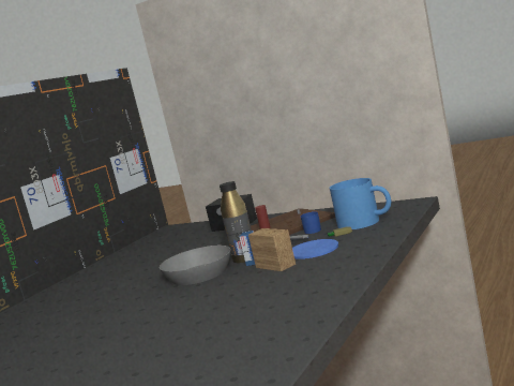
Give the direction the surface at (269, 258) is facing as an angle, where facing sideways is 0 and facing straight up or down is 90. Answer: approximately 0°
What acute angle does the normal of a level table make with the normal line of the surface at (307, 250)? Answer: approximately 1°
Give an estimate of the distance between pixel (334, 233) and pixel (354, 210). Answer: approximately 6.0cm
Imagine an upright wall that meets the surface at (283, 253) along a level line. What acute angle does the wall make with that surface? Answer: approximately 1°
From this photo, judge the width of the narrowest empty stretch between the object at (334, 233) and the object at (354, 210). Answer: approximately 0.9cm
